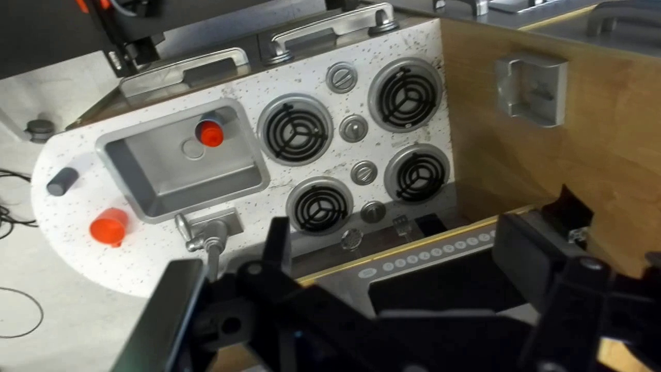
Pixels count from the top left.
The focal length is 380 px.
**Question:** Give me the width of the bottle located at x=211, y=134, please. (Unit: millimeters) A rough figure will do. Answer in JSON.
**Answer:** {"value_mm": 45}

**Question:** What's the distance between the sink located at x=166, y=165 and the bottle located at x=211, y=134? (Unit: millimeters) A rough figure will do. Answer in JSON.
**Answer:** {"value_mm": 170}

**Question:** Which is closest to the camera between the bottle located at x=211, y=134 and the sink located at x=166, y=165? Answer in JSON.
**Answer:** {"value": "bottle"}

